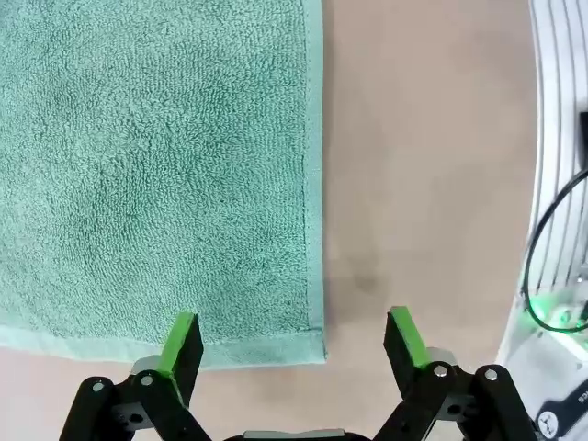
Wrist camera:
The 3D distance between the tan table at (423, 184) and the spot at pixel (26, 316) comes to 9 in.
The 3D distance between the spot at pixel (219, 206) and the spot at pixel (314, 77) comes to 3 in.
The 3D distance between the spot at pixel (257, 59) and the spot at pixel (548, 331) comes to 17 in.
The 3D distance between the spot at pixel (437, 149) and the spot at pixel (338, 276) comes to 3 in.
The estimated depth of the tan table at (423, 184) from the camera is 6 in.
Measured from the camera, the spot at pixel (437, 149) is 5 in away.
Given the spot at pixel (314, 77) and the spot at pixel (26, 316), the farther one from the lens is the spot at pixel (26, 316).
